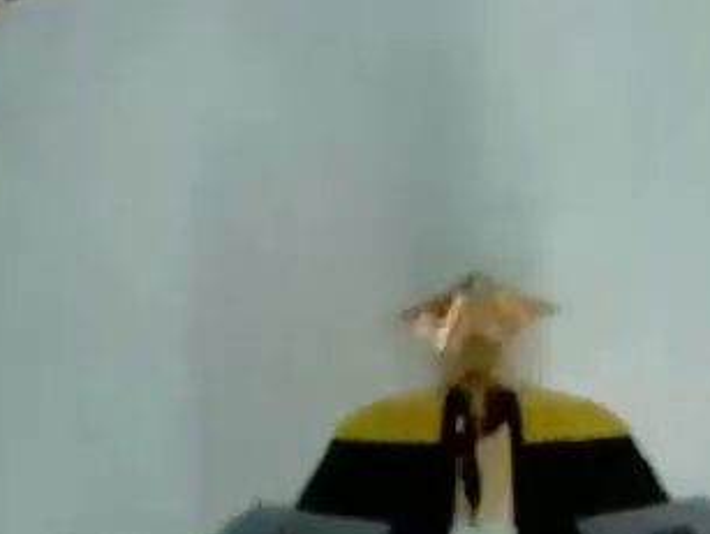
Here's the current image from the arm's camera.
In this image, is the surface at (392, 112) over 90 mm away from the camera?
yes
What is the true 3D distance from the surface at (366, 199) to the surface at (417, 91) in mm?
38
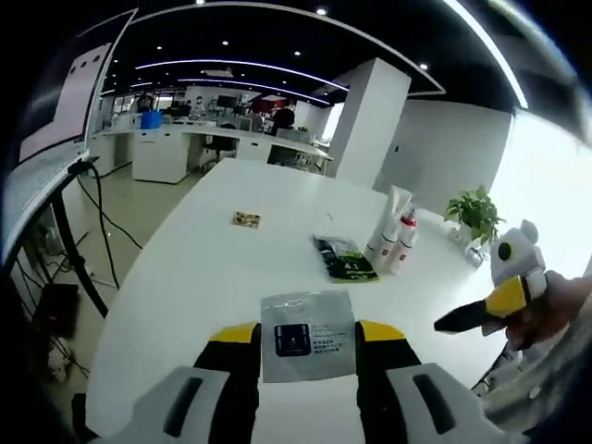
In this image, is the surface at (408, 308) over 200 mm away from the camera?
yes
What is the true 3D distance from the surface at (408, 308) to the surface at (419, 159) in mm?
3126
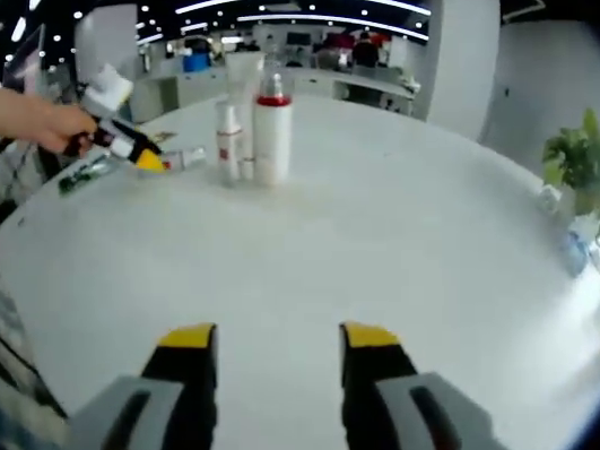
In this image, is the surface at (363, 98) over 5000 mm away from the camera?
no
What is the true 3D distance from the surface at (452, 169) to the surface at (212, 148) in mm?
548
